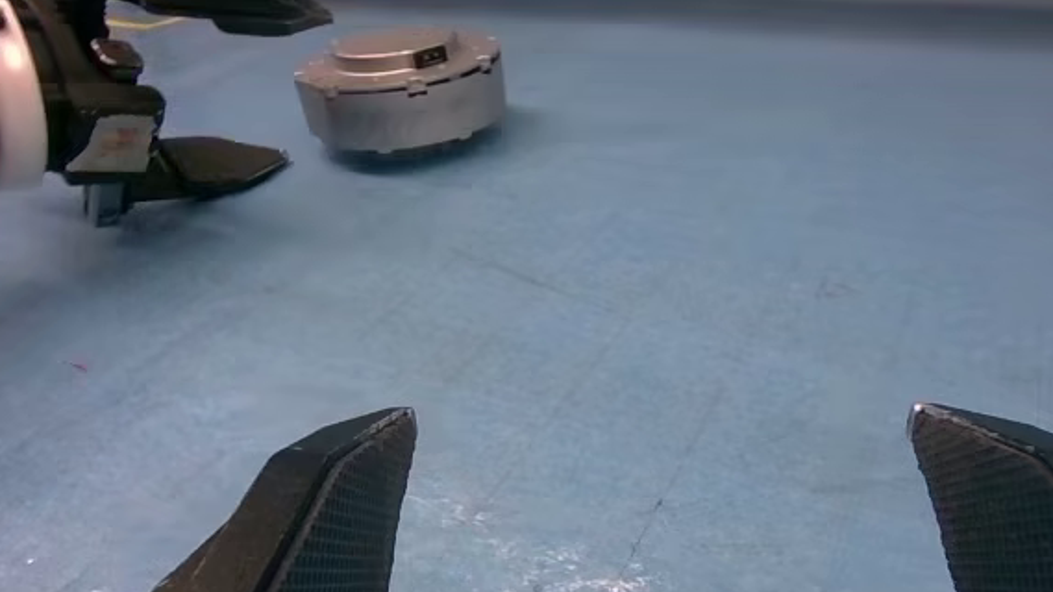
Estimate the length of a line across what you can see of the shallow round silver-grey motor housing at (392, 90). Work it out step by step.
Real size ≈ 10.3 cm
Endpoints: (302, 103), (502, 76)
Size in the image = √((502 − 302)² + (103 − 76)²) = 202 px
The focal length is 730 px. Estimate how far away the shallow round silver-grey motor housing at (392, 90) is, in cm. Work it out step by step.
Distance = focal length × real size ÷ size in the image = 730 × 10.3 ÷ 202 = 37.2 cm
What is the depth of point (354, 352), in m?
0.26
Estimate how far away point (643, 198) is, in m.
0.34
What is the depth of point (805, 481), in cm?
19.6
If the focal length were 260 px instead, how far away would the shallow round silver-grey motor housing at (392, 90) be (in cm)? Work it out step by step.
Distance = focal length × real size ÷ size in the image = 260 × 10.3 ÷ 202 = 13.3 cm
